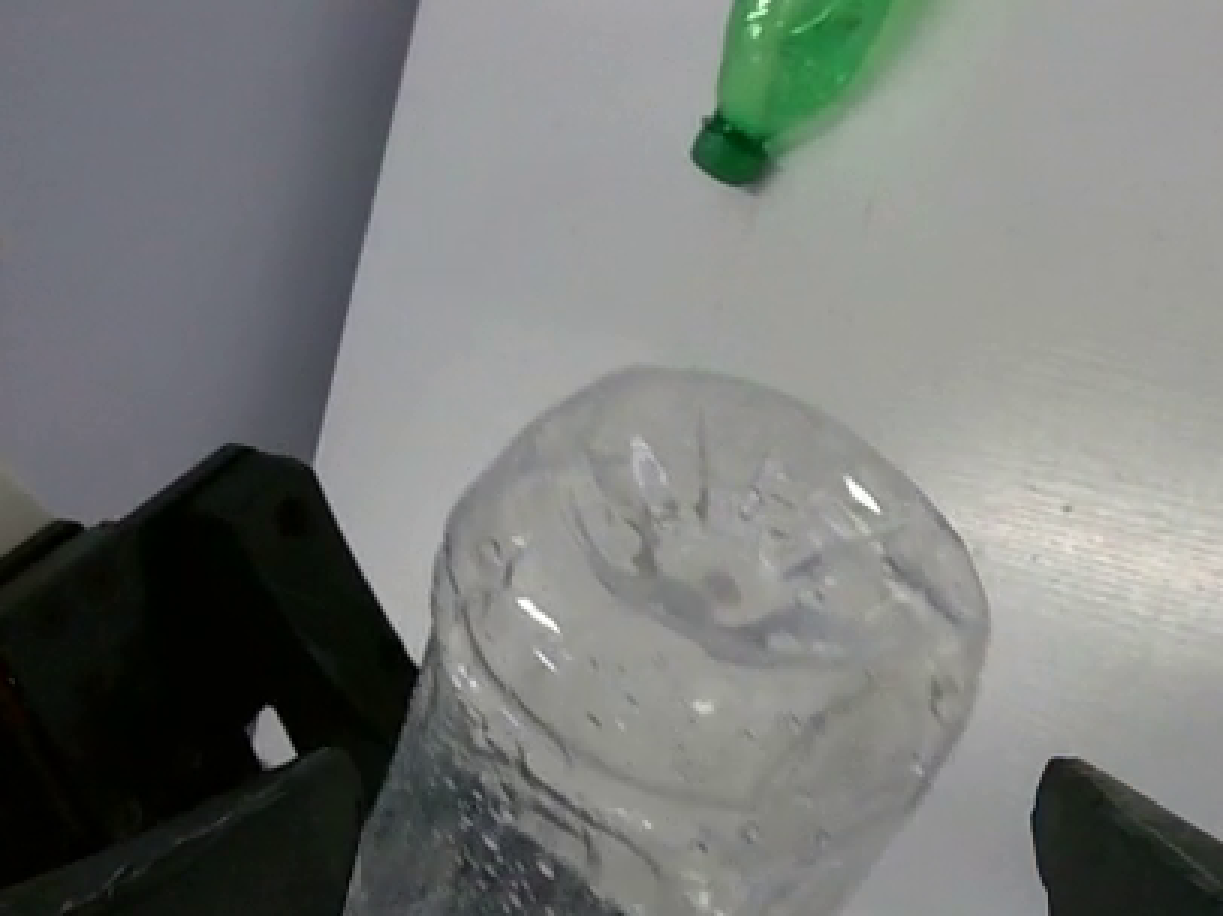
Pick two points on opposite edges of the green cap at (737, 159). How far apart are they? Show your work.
Physical span ≈ 3.2 cm
Opposite edges: (699, 135), (760, 174)
Span in pixels = √((760 - 699)² + (174 - 135)²) = 72 px
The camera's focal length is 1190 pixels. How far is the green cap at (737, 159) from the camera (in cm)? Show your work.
Distance = focal length · physical span / span in pixels = 1190 · 3.2 / 72 = 52.9 cm
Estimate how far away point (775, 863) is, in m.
0.136
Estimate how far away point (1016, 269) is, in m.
0.455
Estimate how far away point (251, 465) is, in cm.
20.8
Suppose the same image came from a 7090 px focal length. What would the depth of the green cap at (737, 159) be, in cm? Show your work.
Distance = focal length · physical span / span in pixels = 7090 · 3.2 / 72 = 315.1 cm
